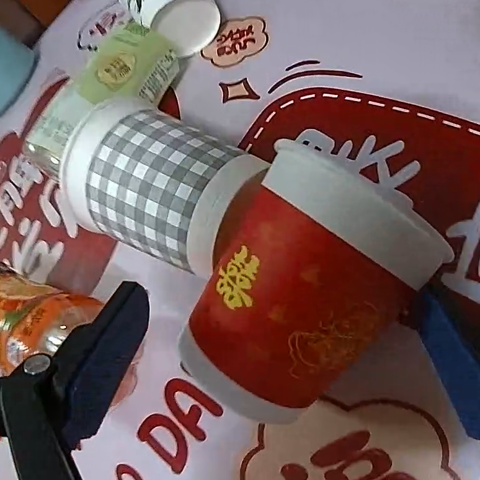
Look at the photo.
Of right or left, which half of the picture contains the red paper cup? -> Right.
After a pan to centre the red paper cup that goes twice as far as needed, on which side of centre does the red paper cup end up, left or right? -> Left.
